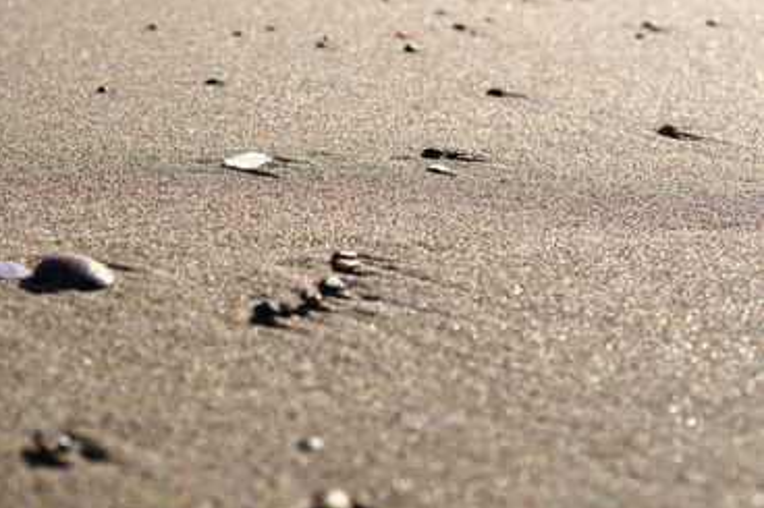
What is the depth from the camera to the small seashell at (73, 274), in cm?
54.8
